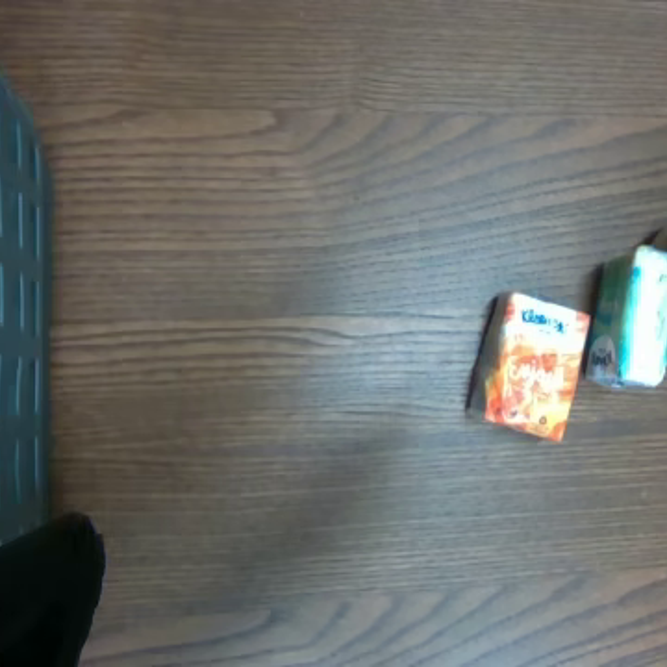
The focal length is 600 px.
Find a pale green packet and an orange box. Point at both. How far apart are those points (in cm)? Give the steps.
Pale green packet: at (630, 336), depth: about 32.4 cm
Orange box: at (536, 336), depth: about 33.7 cm
Offset across the image: about 4.8 cm
Depth offset = 33.7 - 32.4 = 1.3 cm
Distance = sqrt(offset across the image^2 + depth offset^2) = sqrt(4.8^2 + 1.3^2) = 5.0 cm
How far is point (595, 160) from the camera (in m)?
0.381
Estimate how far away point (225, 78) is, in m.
0.350
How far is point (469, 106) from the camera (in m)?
0.371
